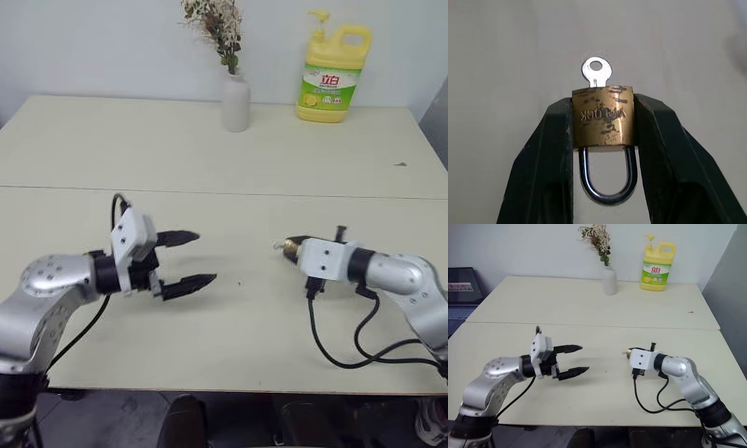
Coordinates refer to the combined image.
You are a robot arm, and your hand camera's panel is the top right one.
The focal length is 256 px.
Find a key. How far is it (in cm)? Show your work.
Pixel: (594, 72)
Endpoints: (582, 72), (611, 72)
Size in the image = 611 - 582 = 29 px
True size: about 1.2 cm
Depth = focal length * true size / size in the image = 256 * 1.2 / 29 = 10.6 cm
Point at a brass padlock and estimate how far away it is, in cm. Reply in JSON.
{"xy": [603, 117], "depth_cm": 8.7}
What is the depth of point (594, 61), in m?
0.105
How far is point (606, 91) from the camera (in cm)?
9.0
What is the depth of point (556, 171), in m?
0.063
